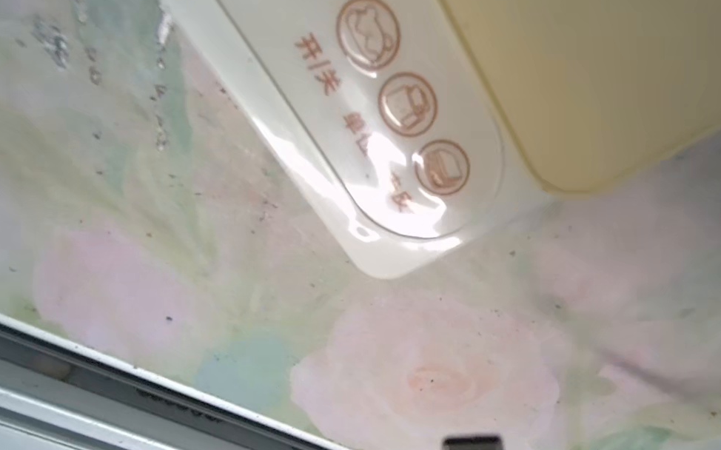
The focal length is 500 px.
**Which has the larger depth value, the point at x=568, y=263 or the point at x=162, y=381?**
The point at x=162, y=381

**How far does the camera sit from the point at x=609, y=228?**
13.5 cm

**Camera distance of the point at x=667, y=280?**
13.8 cm

